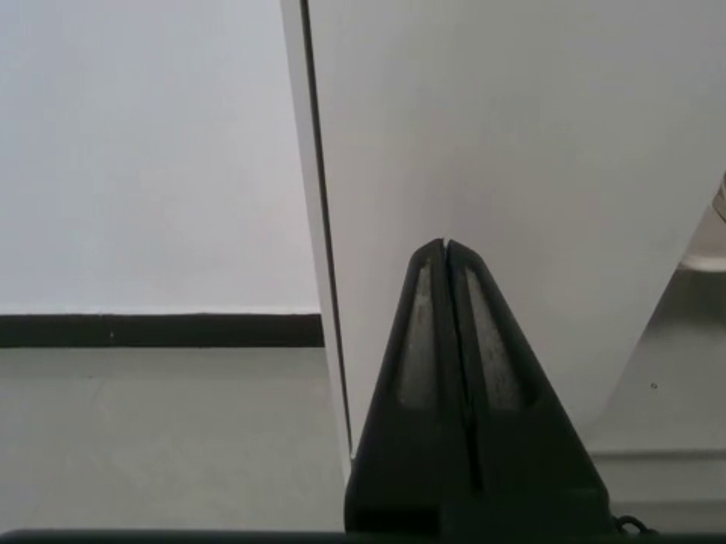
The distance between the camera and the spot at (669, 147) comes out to 0.249 m.
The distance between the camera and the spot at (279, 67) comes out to 0.476 m.
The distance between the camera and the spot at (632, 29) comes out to 0.212 m.
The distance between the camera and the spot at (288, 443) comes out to 0.628 m.
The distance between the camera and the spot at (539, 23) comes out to 0.211 m.
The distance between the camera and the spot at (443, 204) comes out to 0.274 m.
